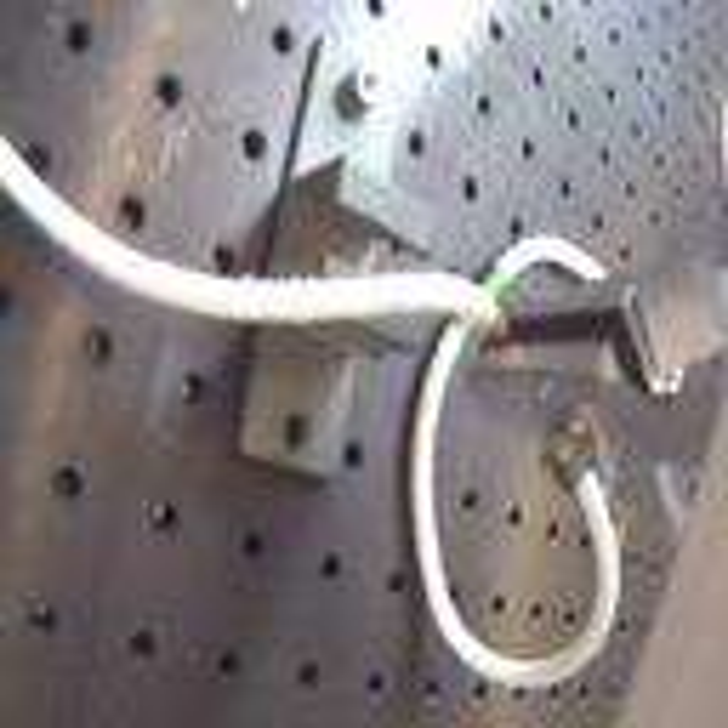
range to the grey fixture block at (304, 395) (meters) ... 0.153
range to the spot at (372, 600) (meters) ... 0.172
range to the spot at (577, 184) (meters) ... 0.227
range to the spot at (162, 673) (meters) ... 0.135
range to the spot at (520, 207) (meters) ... 0.206
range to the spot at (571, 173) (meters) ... 0.225
